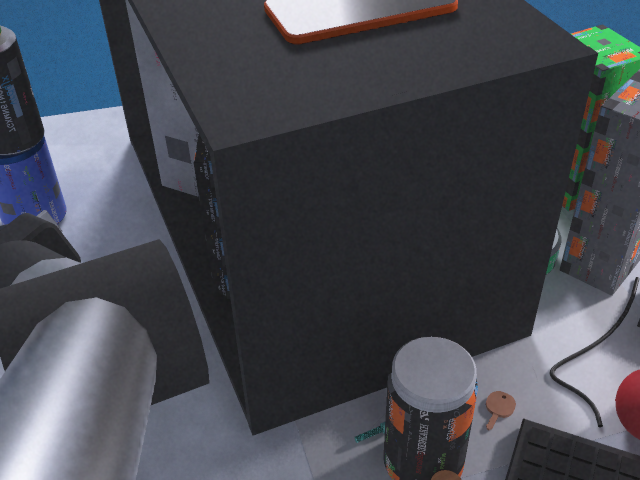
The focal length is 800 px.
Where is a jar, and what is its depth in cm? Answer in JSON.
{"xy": [429, 409], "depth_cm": 58.8}
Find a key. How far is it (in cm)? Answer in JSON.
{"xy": [499, 406], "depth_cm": 72.8}
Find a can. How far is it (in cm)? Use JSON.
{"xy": [30, 185], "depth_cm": 87.5}
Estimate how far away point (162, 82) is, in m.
0.854
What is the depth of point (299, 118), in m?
0.529
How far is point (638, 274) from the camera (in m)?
0.854
